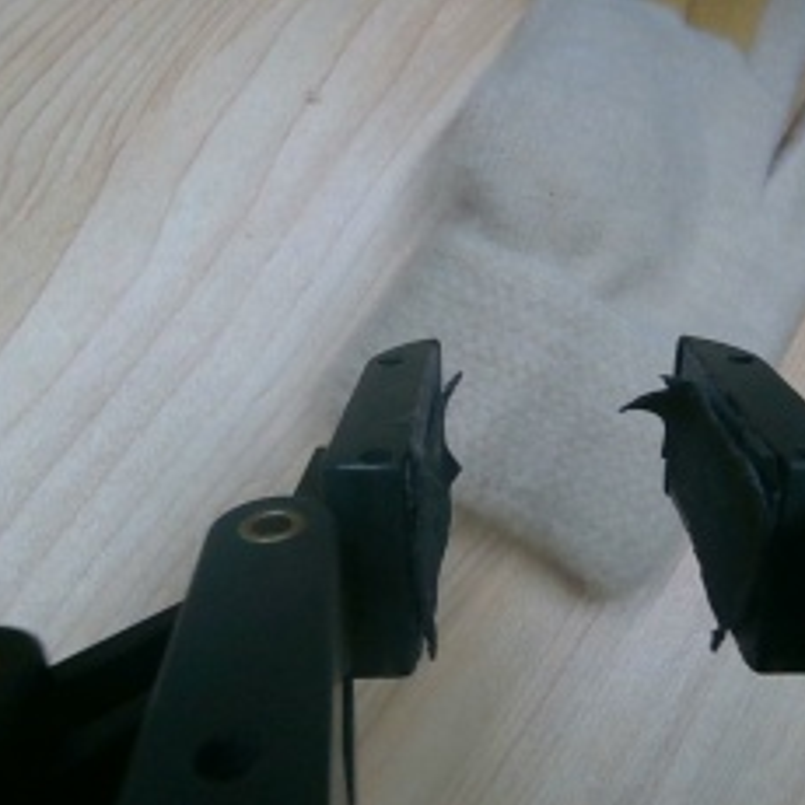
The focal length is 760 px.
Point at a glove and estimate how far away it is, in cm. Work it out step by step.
Pixel: (645, 215)
Endpoints: (436, 147), (788, 335)
Size in the image = √((788 − 436)² + (335 − 147)²) = 399 px
Real size ≈ 9.6 cm
Depth = focal length × real size ÷ size in the image = 760 × 9.6 ÷ 399 = 18.3 cm
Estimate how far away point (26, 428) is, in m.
0.151
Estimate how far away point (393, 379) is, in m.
0.098
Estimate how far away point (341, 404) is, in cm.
16.2
